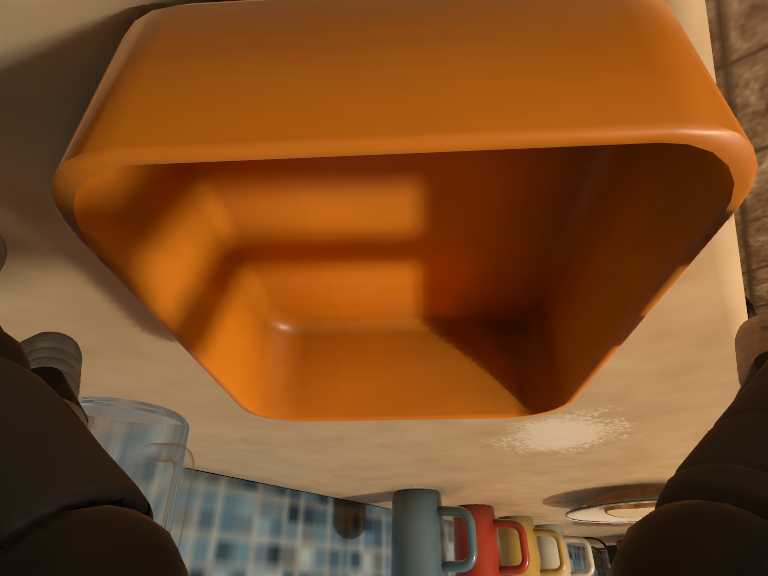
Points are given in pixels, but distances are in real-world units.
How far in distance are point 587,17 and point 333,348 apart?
0.530 ft

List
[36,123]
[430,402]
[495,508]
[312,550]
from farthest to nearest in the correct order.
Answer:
[495,508], [312,550], [430,402], [36,123]

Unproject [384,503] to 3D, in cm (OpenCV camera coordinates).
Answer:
(0.1, 33.0, 73.5)

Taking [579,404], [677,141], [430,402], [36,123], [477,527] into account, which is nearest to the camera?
[677,141]

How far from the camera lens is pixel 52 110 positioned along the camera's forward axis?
13.0 centimetres

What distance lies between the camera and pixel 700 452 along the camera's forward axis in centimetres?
5.2

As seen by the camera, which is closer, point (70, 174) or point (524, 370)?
point (70, 174)

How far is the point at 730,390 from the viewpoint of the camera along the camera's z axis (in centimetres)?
31.5

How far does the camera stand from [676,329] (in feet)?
0.790

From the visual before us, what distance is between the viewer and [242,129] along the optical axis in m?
0.079

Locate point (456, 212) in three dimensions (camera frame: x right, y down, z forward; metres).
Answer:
(0.024, -0.025, 0.158)

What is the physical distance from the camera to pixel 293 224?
0.163 meters

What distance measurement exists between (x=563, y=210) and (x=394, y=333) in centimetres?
9.5

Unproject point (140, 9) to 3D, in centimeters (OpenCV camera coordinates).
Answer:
(-5.4, -6.2, 10.7)

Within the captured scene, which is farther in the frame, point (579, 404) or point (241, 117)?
point (579, 404)

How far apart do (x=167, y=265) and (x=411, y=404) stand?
116mm

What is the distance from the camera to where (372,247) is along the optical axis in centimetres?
17.4

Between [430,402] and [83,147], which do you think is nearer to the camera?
[83,147]

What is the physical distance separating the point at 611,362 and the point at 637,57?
0.227 m

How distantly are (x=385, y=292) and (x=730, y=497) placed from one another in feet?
0.525

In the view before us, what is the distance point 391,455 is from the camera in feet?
1.538

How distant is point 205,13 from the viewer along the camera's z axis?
99 mm

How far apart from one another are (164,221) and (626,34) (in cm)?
11.2
